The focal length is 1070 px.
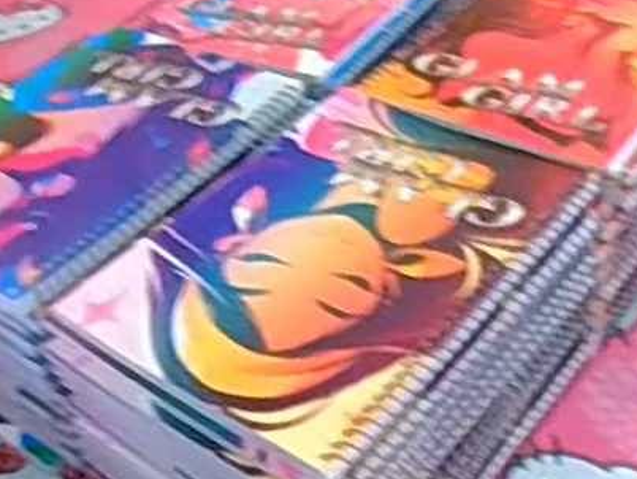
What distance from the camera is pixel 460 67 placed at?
1.860 feet

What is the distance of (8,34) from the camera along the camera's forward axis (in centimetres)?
91.6

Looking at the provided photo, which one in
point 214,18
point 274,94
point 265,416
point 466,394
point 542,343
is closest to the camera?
point 265,416

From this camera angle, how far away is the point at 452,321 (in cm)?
42.1

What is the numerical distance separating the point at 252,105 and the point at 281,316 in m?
0.16

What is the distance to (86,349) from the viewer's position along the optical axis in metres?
0.44

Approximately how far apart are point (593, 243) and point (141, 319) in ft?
0.69

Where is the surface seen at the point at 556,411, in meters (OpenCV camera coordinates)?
(0.116, 0.083, 0.524)

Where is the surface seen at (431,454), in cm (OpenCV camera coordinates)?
(4.5, 8.4, 42.8)

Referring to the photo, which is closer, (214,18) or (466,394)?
(466,394)

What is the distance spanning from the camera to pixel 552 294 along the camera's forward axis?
1.557ft

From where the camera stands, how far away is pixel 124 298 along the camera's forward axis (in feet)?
1.48

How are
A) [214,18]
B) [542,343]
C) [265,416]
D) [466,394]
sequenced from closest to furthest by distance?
1. [265,416]
2. [466,394]
3. [542,343]
4. [214,18]

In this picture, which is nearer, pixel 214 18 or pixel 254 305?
pixel 254 305

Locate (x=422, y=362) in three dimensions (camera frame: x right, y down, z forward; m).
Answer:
(0.039, 0.046, 0.410)

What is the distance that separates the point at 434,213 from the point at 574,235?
62mm

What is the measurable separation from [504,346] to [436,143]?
0.379 feet

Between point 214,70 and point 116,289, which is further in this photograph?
point 214,70

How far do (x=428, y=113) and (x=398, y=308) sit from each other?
13.8 cm

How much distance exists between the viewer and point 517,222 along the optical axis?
18.33 inches

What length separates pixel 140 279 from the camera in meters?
0.46

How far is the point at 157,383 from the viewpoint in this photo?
421 millimetres

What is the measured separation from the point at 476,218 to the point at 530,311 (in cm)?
4.7
